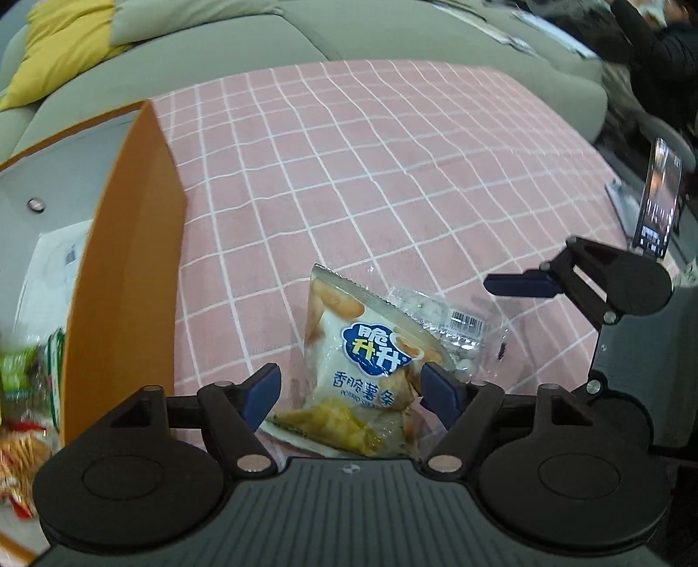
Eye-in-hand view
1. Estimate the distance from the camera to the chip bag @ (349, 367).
6.1 inches.
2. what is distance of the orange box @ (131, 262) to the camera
5.6 inches.
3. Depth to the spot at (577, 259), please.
6.3 inches.
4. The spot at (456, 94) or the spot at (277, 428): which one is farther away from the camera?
The spot at (456, 94).
